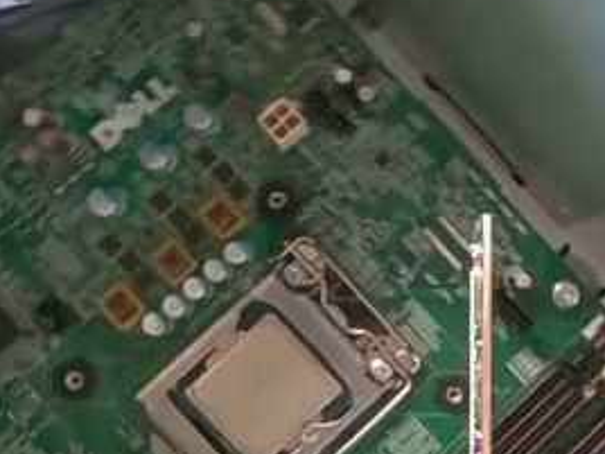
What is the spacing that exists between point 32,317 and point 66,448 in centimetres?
3.7

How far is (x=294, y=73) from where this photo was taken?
0.264 metres

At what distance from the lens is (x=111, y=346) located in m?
0.259

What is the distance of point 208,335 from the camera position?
253 millimetres

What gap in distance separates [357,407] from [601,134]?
0.352 feet

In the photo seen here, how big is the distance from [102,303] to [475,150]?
0.115m

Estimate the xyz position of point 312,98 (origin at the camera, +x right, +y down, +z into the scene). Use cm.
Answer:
(0.3, -3.7, 25.9)

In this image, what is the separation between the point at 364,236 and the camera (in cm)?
25.9

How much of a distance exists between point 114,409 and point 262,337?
46 mm

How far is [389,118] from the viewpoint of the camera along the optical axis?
0.262 meters

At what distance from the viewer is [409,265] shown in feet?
0.845

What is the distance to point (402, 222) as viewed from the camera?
10.19 inches

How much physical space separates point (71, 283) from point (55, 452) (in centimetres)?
4.7

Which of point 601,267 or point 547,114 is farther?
point 601,267

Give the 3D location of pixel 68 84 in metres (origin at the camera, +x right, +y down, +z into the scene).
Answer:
(-0.066, -0.041, 0.267)

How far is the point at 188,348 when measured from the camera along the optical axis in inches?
9.96

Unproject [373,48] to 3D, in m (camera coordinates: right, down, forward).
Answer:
(0.022, -0.055, 0.274)

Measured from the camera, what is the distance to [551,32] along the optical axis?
16.8 centimetres
